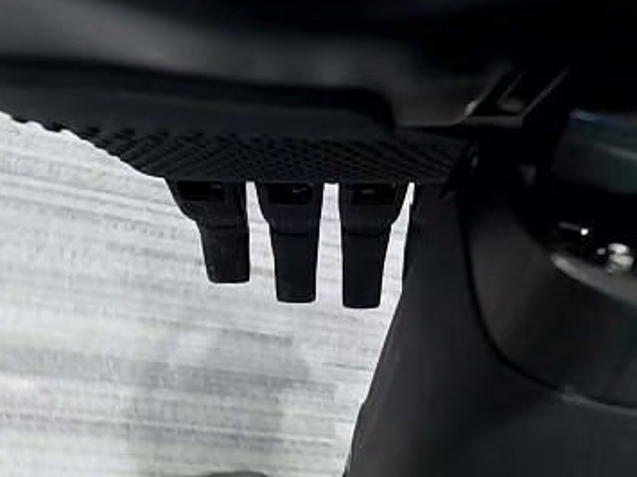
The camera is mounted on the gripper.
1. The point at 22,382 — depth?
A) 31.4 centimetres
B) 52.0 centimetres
B) 52.0 centimetres
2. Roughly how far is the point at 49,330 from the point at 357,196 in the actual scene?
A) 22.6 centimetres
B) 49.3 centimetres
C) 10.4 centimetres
B) 49.3 centimetres
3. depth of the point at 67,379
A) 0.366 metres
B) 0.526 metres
B) 0.526 metres
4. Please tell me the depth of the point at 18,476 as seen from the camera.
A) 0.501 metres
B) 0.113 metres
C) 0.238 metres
A) 0.501 metres
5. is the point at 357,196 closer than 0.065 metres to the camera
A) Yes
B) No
B) No
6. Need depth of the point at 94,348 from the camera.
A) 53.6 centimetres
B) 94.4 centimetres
A) 53.6 centimetres
